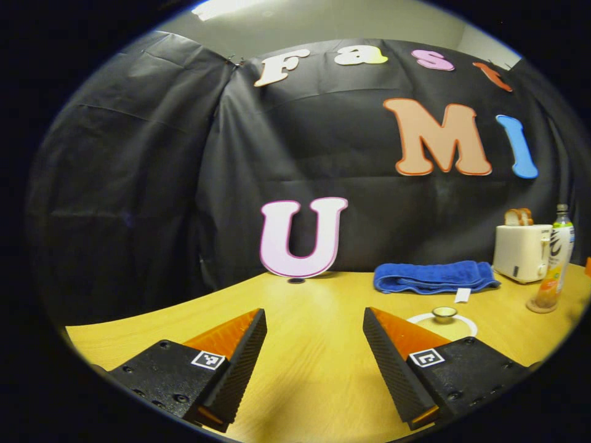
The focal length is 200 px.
Q: how far away is the blue towel @ (434,277) from the camera in this shot
Use cm. A rough figure will do. Leave out the unit.
A: 41
Q: If I'm looking through this camera, how far away is point (184,194) (cm)? A rough figure will do. Leave out the unit.
A: 66
Q: Depth of point (236,231) from the viewer (cm)? A rough figure will do. Leave out the unit.
A: 73
Q: Point (247,263) closer than 50 cm to the lens? Return a boolean.
A: False
